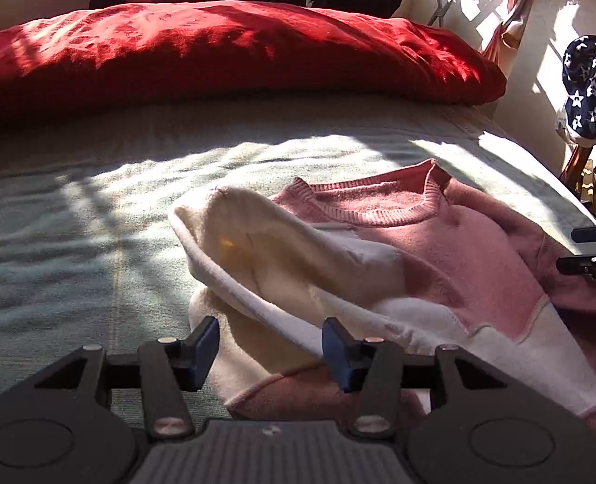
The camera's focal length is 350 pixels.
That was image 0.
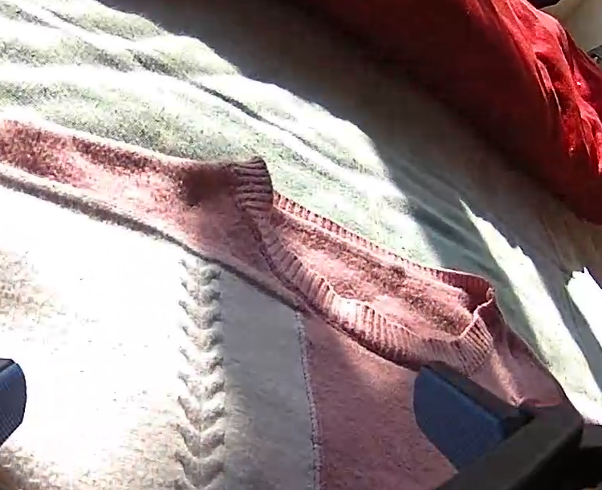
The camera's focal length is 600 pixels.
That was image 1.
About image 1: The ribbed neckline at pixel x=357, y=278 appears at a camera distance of 341 mm.
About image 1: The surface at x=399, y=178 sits 472 mm from the camera.
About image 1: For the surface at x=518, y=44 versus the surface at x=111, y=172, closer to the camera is the surface at x=111, y=172.
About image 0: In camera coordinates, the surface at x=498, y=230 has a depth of 358 mm.
